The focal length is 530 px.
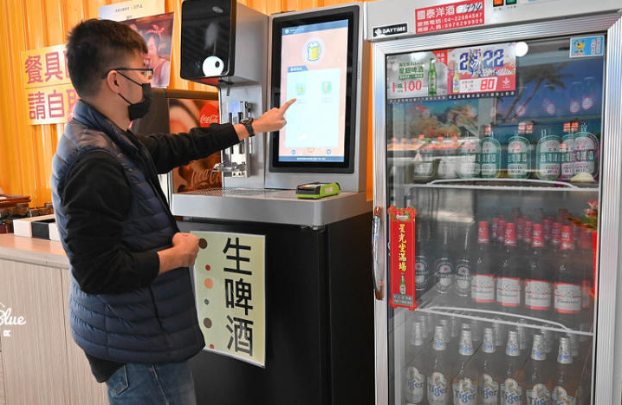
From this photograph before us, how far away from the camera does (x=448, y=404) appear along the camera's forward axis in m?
2.04

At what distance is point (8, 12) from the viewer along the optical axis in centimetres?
404

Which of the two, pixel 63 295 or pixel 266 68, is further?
pixel 63 295

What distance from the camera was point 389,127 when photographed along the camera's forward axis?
1.87 m

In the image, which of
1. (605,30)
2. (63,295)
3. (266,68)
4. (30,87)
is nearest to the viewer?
(605,30)

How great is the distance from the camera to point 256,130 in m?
2.09

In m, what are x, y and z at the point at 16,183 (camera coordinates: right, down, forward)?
(-2.42, -0.16, 4.26)

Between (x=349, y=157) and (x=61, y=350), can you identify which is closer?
(x=349, y=157)

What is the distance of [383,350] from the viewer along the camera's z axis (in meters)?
1.93

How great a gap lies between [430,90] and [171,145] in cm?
99

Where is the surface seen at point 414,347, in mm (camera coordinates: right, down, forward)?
(405, 567, 2077)

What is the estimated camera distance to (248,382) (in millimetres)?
2103

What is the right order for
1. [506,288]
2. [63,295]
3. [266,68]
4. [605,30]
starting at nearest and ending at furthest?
[605,30] → [506,288] → [266,68] → [63,295]

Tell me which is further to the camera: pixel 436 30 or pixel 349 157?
pixel 349 157

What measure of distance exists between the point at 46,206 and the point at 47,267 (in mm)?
1243

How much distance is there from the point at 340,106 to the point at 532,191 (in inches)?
30.7

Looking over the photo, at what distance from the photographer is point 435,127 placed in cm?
190

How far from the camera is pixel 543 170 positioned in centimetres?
175

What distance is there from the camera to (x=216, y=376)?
219cm

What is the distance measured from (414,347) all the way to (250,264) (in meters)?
0.72

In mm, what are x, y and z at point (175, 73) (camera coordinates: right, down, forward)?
(-856, -815, 3302)

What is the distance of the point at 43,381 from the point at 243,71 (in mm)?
2103

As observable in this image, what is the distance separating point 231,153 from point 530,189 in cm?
123
